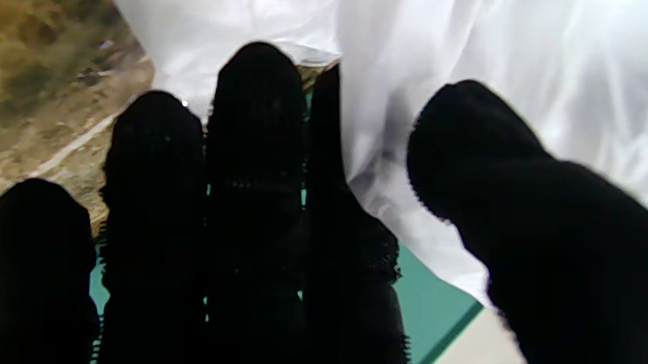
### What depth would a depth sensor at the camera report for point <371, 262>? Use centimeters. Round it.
10

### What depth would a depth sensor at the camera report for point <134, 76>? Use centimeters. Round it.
10

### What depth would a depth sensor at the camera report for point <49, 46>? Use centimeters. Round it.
7

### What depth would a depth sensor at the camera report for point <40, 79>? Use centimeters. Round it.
8

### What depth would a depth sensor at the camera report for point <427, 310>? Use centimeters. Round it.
22

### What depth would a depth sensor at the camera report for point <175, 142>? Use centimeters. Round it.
8

